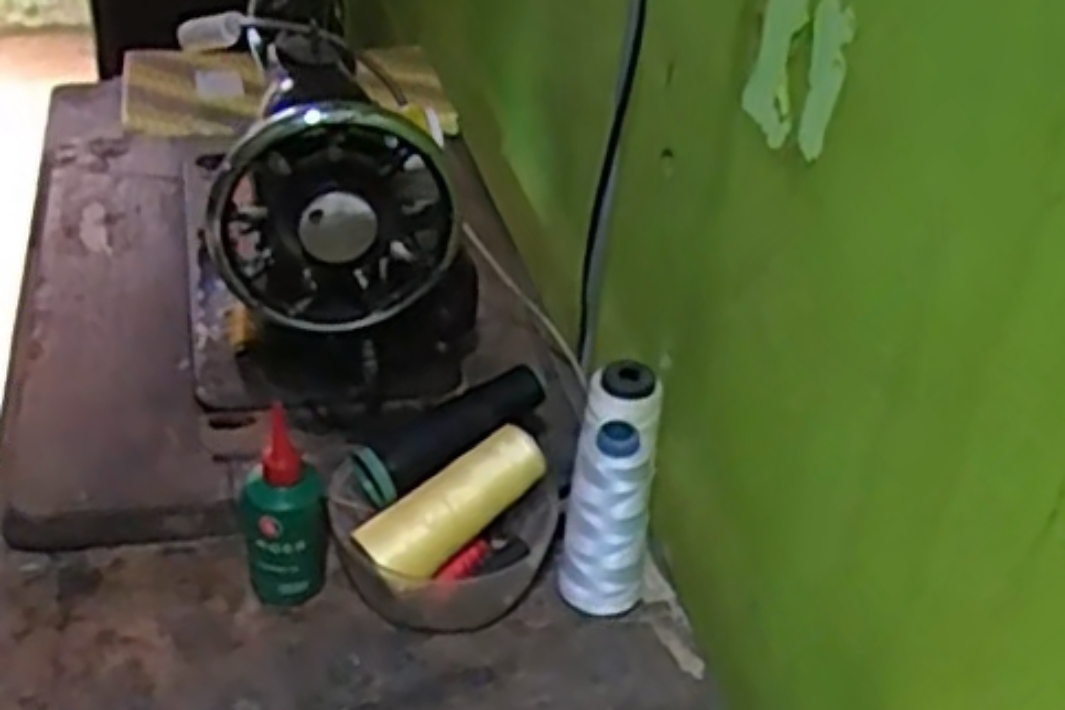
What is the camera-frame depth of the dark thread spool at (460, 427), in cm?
69.9
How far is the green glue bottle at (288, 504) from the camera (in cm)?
67.4
